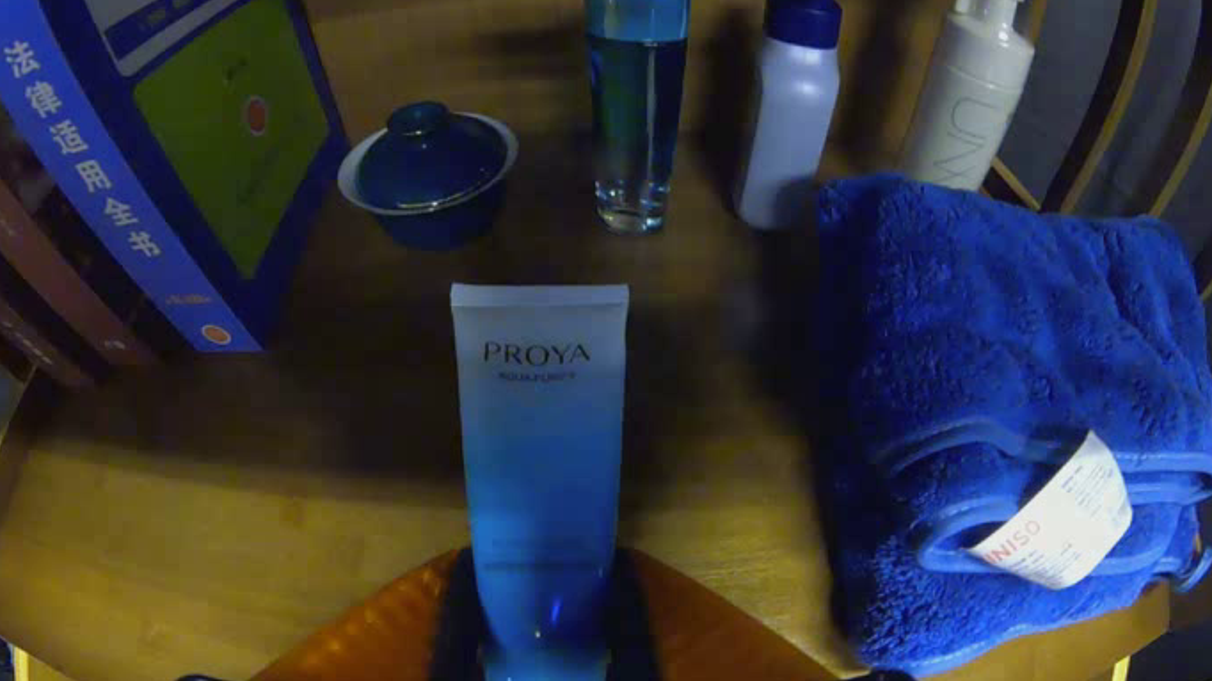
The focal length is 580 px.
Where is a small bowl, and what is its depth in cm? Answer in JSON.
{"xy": [429, 224], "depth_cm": 22.8}
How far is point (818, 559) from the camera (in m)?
0.155
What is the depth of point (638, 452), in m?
0.188
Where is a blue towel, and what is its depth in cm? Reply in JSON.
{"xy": [1012, 322], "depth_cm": 11.7}
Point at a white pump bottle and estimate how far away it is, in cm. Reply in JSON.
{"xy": [981, 61], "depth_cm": 15.7}
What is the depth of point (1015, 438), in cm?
10.0
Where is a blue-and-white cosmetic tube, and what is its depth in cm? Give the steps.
Pixel: (523, 461)
Edges: (468, 499), (617, 499)
Apparent size = 617 - 468 = 149 px
Physical size ≈ 3.1 cm
Distance = focal length × physical size / apparent size = 580 × 3.1 / 149 = 12.1 cm
